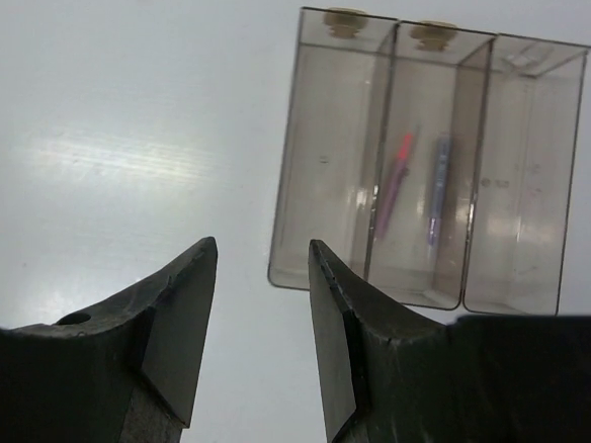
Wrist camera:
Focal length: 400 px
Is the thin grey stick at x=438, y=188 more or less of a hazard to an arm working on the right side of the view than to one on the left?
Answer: more
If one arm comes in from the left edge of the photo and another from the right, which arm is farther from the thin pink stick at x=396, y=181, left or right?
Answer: left
